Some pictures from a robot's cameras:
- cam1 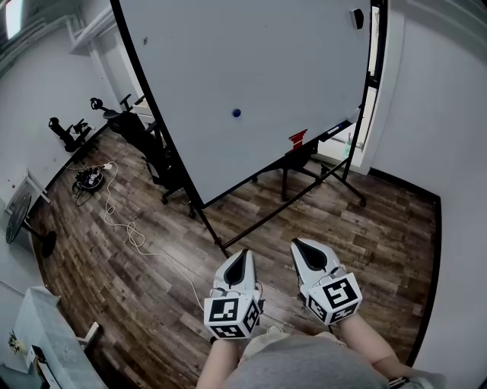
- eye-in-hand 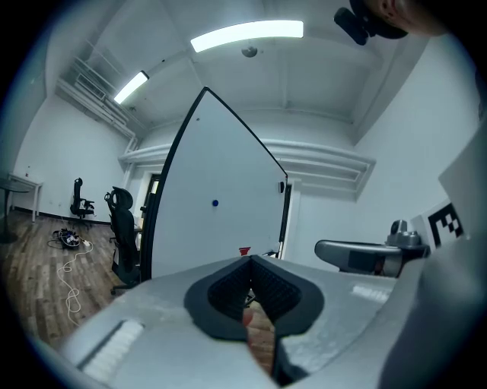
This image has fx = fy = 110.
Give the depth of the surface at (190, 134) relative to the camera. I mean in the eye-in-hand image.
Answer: From where the picture was taken, the surface at (190, 134) is about 43.3cm away.
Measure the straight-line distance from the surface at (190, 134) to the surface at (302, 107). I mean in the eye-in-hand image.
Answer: Going straight from the surface at (190, 134) to the surface at (302, 107) covers 234.6cm.
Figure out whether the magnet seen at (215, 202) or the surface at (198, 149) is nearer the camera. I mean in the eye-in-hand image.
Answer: Of the magnet seen at (215, 202) and the surface at (198, 149), the one nearer the lens is the surface at (198, 149).
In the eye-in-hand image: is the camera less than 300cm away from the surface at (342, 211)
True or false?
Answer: true
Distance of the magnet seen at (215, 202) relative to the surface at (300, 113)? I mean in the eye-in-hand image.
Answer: Measured point to point, the surface at (300, 113) and the magnet seen at (215, 202) are 234.0cm apart.
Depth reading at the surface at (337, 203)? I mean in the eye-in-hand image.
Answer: Relative to the camera, the surface at (337, 203) sits at a depth of 147.2cm.
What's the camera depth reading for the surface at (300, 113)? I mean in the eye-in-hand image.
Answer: In camera coordinates, the surface at (300, 113) has a depth of 177.4cm.
